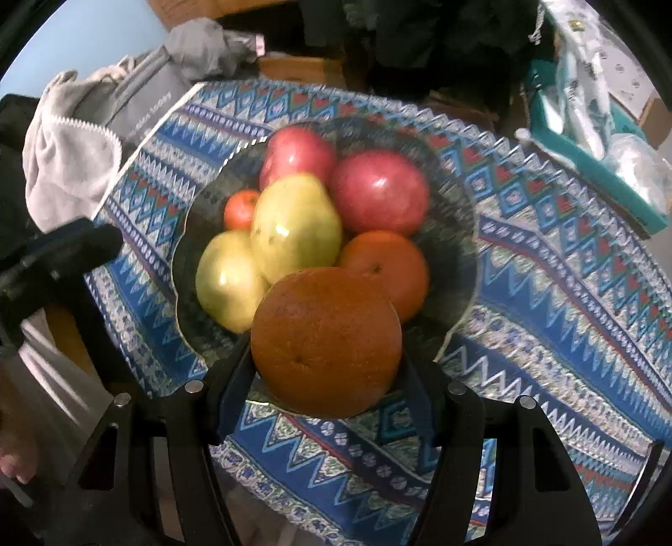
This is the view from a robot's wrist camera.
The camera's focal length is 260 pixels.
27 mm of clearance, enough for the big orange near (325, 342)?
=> No.
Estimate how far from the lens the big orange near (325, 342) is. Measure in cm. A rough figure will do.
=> Its depth is about 8 cm.
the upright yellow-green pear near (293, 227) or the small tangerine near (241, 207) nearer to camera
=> Looks like the upright yellow-green pear.
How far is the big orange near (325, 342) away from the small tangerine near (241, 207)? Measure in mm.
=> Best guess: 166 mm.
